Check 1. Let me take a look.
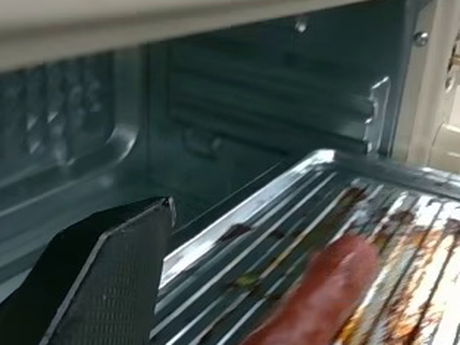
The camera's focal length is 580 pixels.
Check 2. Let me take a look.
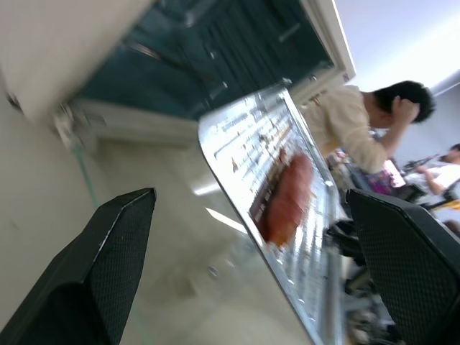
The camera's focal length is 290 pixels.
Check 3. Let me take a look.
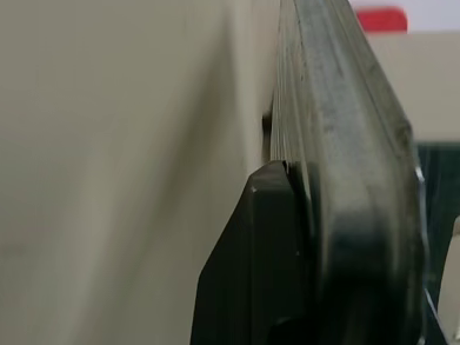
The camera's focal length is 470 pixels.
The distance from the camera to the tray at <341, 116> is 6.4 centimetres.
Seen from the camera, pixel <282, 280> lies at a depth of 6.4 centimetres.
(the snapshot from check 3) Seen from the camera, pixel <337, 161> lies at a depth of 6.1 centimetres.
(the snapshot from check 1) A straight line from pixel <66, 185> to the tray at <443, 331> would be 24.6 centimetres long.
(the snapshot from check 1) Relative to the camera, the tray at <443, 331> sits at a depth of 24.4 centimetres.
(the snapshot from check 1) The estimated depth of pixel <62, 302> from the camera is 7.0 centimetres.
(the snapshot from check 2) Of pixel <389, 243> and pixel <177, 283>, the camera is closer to pixel <389, 243>.
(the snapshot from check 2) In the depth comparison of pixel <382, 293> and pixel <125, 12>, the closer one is pixel <382, 293>.
